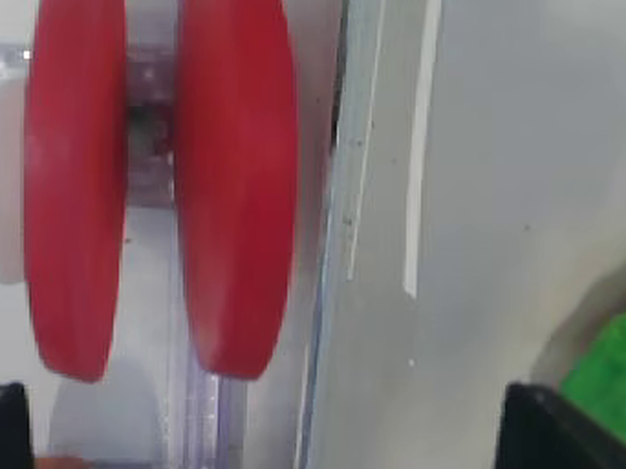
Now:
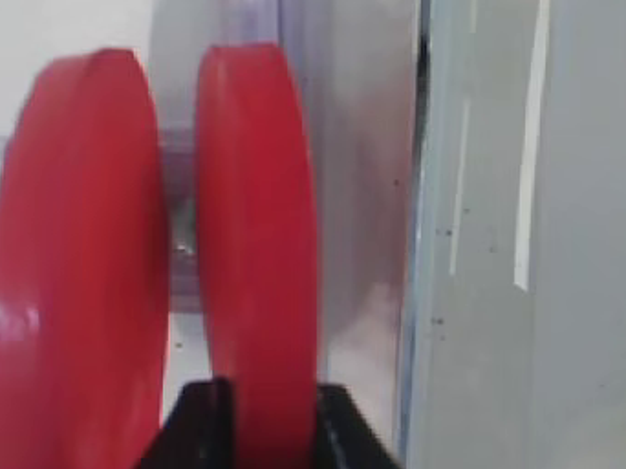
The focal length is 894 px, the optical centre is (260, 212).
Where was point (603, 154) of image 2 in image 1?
[483, 83]
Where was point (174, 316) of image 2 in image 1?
[130, 209]
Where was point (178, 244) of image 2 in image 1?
[135, 147]
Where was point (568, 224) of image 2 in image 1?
[454, 141]
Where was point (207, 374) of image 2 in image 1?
[150, 267]
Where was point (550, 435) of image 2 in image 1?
[434, 324]
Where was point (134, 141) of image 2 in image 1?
[115, 33]
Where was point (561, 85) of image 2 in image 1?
[452, 24]
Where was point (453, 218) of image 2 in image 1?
[363, 133]
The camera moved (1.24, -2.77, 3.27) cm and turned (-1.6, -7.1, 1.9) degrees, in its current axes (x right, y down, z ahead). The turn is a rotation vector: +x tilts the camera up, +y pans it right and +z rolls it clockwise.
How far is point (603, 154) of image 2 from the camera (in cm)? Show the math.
Same point in image 1: (483, 83)
Lens distortion: small
Without the rotation = (483, 83) rotated by (1.6, 7.1, -1.9) degrees = (601, 42)
Disparity in y = 42 - 154 = -112 px
Pixels from centre = 42 - 212 = -170 px
Depth = (focal length × move down - pixels from centre × move ahead) / disparity = (894 × (-2.77) - (-170) × 3.27) / (-112) = (-2476.38 - (-555.9)) / (-112) = -1920.48 / (-112) = 17.1 cm
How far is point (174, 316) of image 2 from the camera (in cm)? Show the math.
Same point in image 1: (130, 209)
Lens distortion: small
Without the rotation = (130, 209) rotated by (1.6, 7.1, -1.9) degrees = (241, 187)
Disparity in y = 187 - 316 = -129 px
Pixels from centre = 187 - 212 = -25 px
Depth = (focal length × move down - pixels from centre × move ahead) / disparity = (894 × (-2.77) - (-25) × 3.27) / (-129) = (-2476.38 - (-81.75)) / (-129) = -2394.63 / (-129) = 18.6 cm
